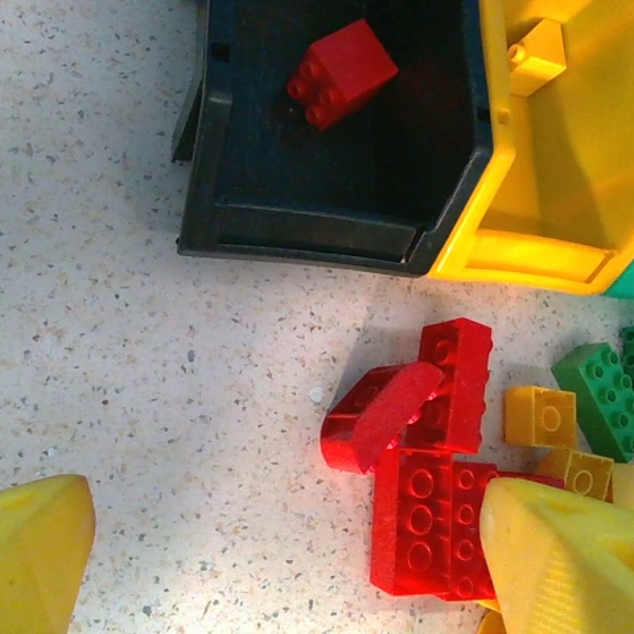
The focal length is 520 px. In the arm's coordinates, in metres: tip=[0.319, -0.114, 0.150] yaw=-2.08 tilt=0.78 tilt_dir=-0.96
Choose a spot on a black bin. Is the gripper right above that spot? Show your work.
Black bin: pixel (292, 238)
Where the gripper would land: (158, 459)
Error right in the picture ~ 0.045 m
Error up in the picture ~ 0.093 m
Picture right, in the arm's axes = (cos(yaw), sin(yaw)) = (cos(-2.08), sin(-2.08)) = (-0.487, -0.873)
Picture up, in the arm's axes = (-sin(yaw), cos(yaw)) = (0.873, -0.487)
Move = error right * picture right + error up * picture up = 0.045 * (-0.487, -0.873) + 0.093 * (0.873, -0.487) = (0.059, -0.085) m
New position = tip + move = (0.319, -0.114) + (0.059, -0.085) = (0.378, -0.199) m
Length of the move = sqrt(0.059**2 + (-0.085)**2) = 0.103 m
Lined up (within 0.02 m)? 0.103 >= 0.02, so no
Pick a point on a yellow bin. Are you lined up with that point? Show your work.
Yellow bin: pixel (543, 251)
Where the gripper would land: (158, 459)
Error right in the picture ~ 0.180 m
Error up in the picture ~ 0.102 m
Picture right, in the arm's axes = (cos(yaw), sin(yaw)) = (cos(-2.08), sin(-2.08)) = (-0.487, -0.873)
Picture up, in the arm's axes = (-sin(yaw), cos(yaw)) = (0.873, -0.487)
Move = error right * picture right + error up * picture up = 0.180 * (-0.487, -0.873) + 0.102 * (0.873, -0.487) = (0.001, -0.207) m
New position = tip + move = (0.319, -0.114) + (0.001, -0.207) = (0.320, -0.321) m
Length of the move = sqrt(0.001**2 + (-0.207)**2) = 0.207 m
Lined up (within 0.02 m)? 0.207 >= 0.02, so no
